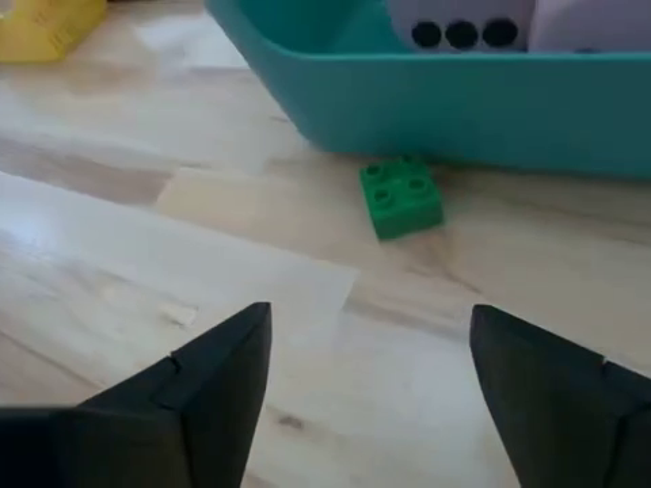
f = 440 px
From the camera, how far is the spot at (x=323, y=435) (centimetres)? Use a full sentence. The camera sees the spot at (x=323, y=435) at a depth of 17.1 centimetres.
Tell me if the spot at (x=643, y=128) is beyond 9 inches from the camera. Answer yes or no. no
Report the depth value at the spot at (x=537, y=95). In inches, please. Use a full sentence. The range from the camera to the spot at (x=537, y=95) is 6.1 inches.
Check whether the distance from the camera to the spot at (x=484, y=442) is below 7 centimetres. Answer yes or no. no
